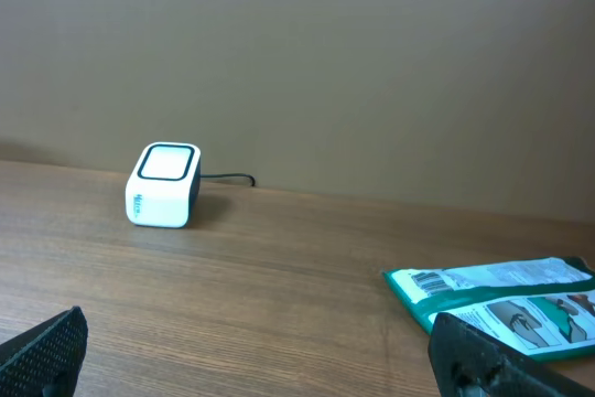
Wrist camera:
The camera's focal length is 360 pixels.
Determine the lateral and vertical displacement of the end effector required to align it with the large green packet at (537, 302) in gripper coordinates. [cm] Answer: 28.5cm right / 17.8cm down
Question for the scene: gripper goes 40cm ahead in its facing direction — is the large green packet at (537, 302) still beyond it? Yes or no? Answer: No
